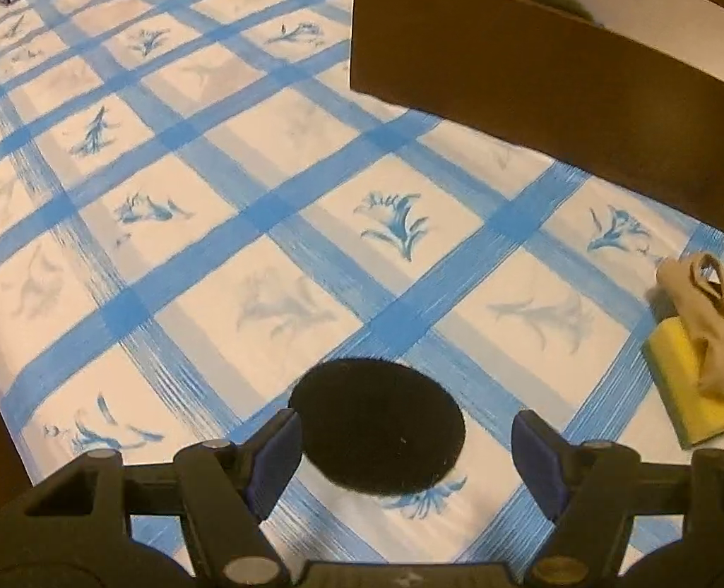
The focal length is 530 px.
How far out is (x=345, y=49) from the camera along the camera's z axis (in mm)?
448

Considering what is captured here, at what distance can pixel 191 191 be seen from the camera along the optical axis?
13.45 inches

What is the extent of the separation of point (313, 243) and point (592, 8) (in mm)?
413

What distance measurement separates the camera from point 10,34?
0.500m

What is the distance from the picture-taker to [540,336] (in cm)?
28.8

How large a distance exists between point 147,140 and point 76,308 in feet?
0.500

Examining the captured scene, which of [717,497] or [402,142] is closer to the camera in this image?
[717,497]

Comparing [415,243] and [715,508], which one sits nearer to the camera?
[715,508]

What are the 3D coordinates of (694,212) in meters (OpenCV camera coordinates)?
(0.254, -0.063, 0.343)

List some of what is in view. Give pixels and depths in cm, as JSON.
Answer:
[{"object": "sock", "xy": [710, 330], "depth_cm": 23.9}]

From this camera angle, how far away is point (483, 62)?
1.113 feet

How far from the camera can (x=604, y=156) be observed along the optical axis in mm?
350

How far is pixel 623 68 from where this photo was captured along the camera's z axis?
29.1cm

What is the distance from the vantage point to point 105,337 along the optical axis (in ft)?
0.910

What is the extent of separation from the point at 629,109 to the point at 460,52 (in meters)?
0.125

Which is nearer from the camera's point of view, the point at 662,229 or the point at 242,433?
the point at 242,433

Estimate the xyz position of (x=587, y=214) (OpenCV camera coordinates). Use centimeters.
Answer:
(15.7, -5.6, 34.2)

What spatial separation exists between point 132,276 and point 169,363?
0.068 meters
